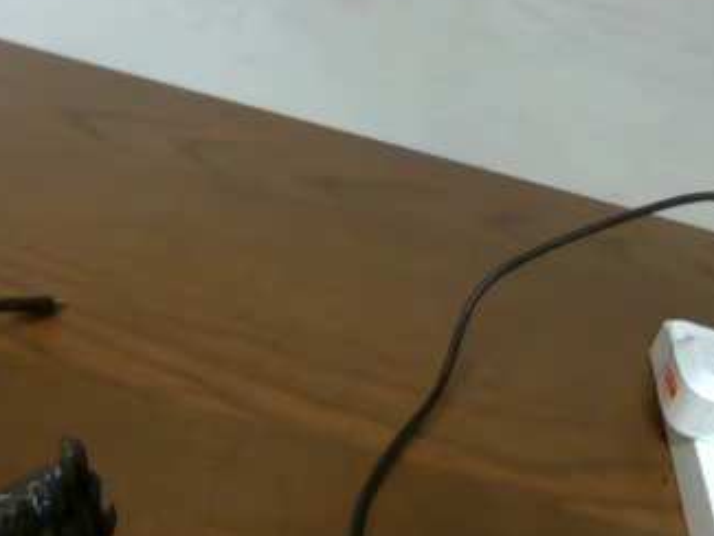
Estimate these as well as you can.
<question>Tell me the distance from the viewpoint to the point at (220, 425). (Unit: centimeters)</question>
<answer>32.6cm</answer>
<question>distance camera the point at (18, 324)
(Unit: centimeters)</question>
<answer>36.5cm</answer>
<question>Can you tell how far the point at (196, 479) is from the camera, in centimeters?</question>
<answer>30.1cm</answer>
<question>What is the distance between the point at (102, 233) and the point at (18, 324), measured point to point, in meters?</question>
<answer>0.089m</answer>
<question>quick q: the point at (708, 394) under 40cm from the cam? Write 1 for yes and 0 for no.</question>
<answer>1</answer>
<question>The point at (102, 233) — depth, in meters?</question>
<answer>0.439m</answer>
